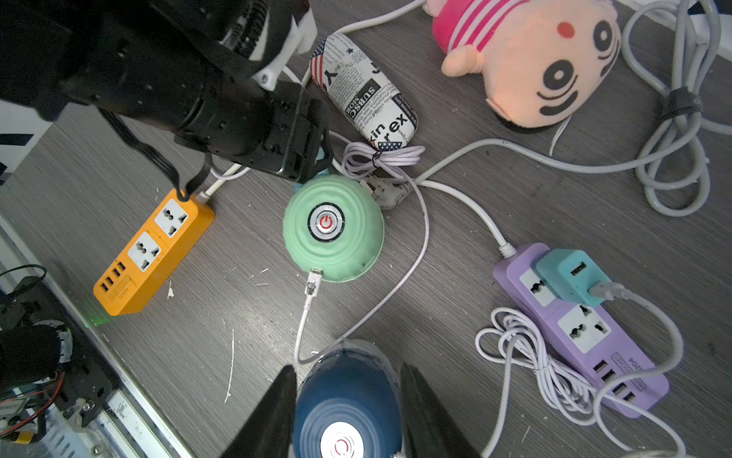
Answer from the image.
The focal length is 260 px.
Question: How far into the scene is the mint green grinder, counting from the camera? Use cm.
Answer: It's about 19.2 centimetres away.

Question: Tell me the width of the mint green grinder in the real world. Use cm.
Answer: Just about 8.0 centimetres.

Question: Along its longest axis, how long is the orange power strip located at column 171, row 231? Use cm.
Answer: 16.2 centimetres, roughly.

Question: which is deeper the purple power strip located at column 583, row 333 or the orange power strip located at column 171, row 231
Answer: It's the orange power strip.

